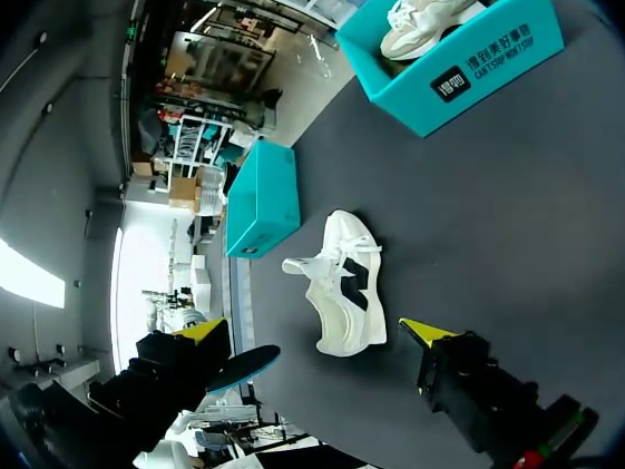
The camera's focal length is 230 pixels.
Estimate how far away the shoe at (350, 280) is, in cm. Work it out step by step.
Physical size ≈ 14.5 cm
Endpoints: (308, 299), (379, 268)
Apparent size = sqrt((379 - 308)^2 + (299 - 268)^2) = 77 px
Depth = focal length * physical size / apparent size = 230 * 14.5 / 77 = 43.3 cm
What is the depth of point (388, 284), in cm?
41.2
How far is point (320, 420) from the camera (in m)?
0.52
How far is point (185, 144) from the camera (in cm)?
320.2
